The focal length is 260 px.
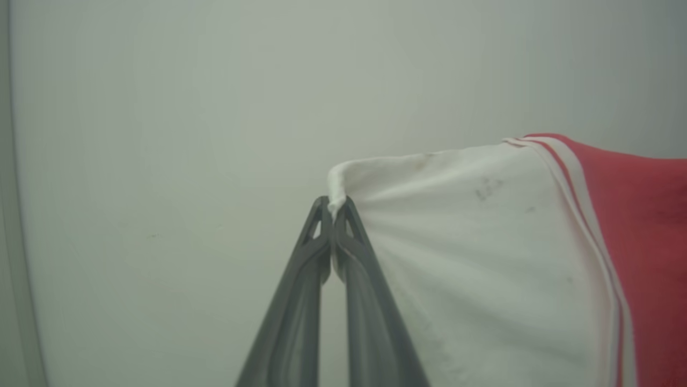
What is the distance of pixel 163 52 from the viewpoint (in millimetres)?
443

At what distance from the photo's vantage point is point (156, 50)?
17.36 inches

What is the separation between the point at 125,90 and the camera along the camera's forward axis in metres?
0.428

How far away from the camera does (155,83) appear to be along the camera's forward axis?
1.442 feet

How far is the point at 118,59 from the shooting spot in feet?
1.399

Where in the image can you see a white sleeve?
[473,257]

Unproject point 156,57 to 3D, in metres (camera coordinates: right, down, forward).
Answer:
(-0.320, -0.220, 0.441)

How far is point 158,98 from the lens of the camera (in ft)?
1.441

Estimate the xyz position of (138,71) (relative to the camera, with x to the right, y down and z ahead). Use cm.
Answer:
(-34.7, -19.5, 43.5)

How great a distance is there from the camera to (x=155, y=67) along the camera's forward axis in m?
0.441

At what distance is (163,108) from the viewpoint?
0.440 m

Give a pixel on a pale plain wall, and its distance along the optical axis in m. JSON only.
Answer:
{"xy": [215, 107], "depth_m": 0.473}
